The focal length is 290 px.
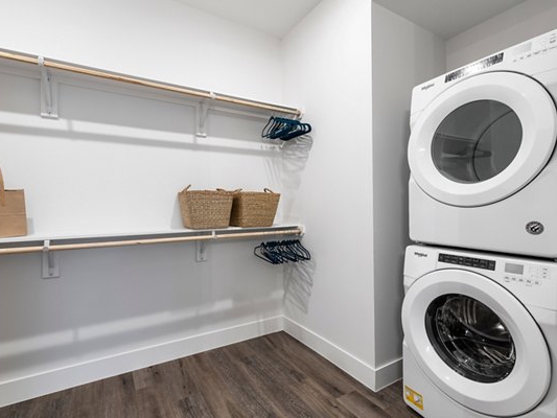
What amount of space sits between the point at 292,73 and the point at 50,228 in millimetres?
1793

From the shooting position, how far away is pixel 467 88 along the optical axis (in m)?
1.16

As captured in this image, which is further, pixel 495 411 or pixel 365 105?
pixel 365 105

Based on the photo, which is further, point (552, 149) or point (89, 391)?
point (89, 391)

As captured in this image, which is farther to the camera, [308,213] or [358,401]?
[308,213]

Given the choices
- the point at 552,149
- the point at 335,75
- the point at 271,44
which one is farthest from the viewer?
the point at 271,44

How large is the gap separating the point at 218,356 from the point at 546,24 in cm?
253

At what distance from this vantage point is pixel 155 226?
174cm

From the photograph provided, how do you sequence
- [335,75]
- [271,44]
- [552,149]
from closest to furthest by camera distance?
1. [552,149]
2. [335,75]
3. [271,44]

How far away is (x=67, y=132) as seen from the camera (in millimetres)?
1503

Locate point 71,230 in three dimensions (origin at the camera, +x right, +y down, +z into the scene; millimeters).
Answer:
(-1097, 113, 1509)

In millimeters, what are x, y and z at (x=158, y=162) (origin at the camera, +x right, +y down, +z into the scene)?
(-732, -282, 1750)

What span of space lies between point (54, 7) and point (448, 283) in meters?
2.29

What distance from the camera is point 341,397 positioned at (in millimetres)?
1471

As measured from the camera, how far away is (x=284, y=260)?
79.8 inches

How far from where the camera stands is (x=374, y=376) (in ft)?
4.96

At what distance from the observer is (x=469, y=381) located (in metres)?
1.13

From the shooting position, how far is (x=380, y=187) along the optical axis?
5.10 feet

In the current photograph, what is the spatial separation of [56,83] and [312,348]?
2126 millimetres

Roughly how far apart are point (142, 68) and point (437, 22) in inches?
68.6

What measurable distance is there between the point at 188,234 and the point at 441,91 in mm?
1433

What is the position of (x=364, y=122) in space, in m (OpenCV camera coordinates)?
(0.45, -0.46, 1.56)

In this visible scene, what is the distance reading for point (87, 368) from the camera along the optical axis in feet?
5.07
